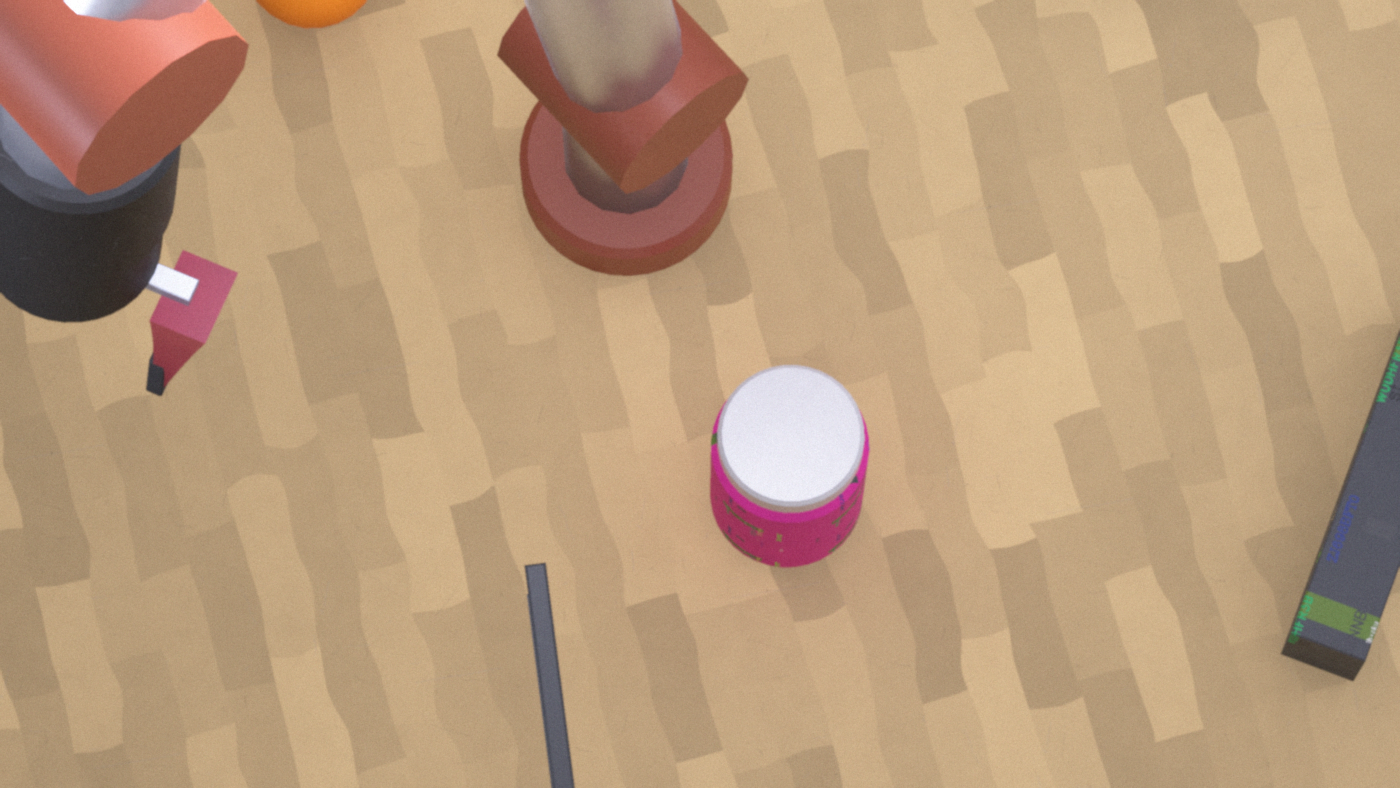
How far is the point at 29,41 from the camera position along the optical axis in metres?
1.678

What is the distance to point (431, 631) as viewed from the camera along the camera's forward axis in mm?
2334

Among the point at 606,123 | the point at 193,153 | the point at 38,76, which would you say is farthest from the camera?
the point at 193,153

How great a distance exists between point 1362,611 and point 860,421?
0.818 ft

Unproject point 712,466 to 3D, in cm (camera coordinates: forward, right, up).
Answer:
(227.2, 0.6, -3.3)

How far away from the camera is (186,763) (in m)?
2.317

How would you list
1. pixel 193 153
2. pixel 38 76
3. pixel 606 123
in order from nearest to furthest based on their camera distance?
pixel 38 76 → pixel 606 123 → pixel 193 153

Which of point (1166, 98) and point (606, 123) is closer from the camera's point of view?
point (606, 123)

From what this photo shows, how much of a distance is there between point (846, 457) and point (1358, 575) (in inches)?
9.72

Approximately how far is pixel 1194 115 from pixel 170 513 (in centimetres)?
52.0

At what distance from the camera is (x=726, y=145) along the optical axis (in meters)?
2.363

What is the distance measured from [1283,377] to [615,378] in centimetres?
31.3

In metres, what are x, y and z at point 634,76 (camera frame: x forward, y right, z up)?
(2.157, -0.028, 0.136)

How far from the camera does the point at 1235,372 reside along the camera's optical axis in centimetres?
236.9

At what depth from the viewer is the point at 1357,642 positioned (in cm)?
228.9

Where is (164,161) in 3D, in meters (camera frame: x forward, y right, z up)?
(1.775, -0.188, 0.082)

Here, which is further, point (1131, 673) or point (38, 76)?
point (1131, 673)

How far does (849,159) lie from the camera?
2.396 meters

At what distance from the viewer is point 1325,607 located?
229.4 centimetres

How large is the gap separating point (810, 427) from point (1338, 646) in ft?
0.864

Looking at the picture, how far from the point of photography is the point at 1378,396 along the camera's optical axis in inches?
91.38
